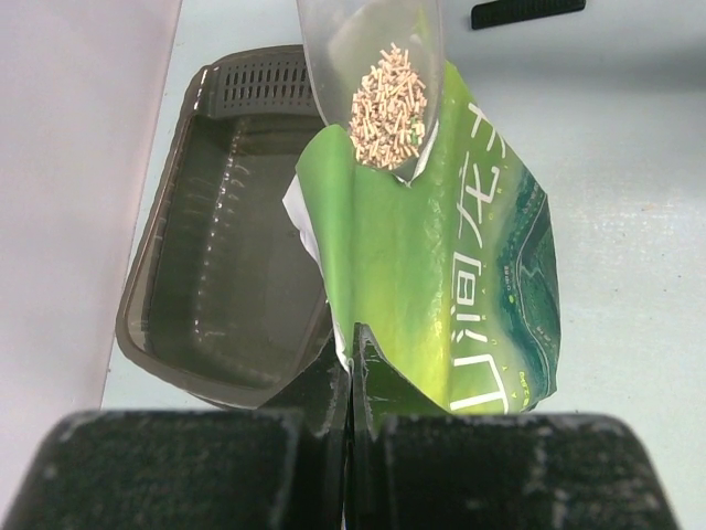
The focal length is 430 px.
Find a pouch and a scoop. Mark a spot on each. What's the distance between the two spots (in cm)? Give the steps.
Pouch: pixel (441, 298), depth: about 17.6 cm
Scoop: pixel (353, 44), depth: about 17.9 cm
Offset in the image plane: about 11.2 cm
Depth offset = 17.9 - 17.6 = 0.3 cm
Straight-line distance = sqrt(offset in the image plane^2 + depth offset^2) = sqrt(11.2^2 + 0.3^2) = 11.2 cm
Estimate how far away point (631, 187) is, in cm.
35.5
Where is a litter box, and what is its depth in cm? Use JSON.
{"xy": [226, 260], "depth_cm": 50.3}
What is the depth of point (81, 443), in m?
0.033
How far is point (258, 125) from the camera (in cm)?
49.9
